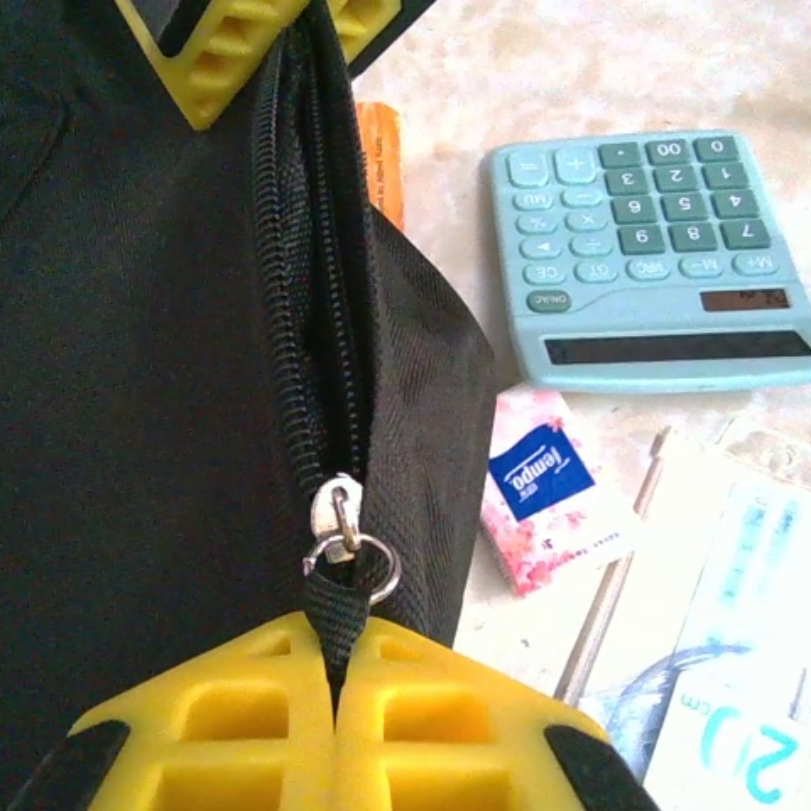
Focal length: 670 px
the calculator width (real)	11.9 centimetres.
